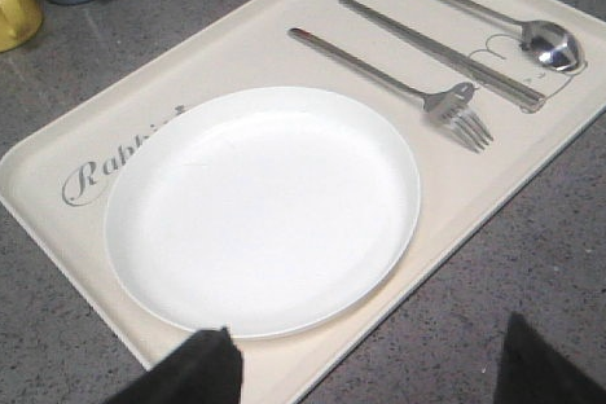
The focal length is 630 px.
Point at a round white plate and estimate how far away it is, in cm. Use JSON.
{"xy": [266, 210], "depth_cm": 38.5}
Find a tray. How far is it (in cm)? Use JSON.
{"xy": [52, 180], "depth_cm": 41.5}
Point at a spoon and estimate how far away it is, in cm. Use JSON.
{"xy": [553, 45], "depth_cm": 44.6}
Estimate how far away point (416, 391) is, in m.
0.32
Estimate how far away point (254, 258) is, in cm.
36.5
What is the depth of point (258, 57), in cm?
47.4
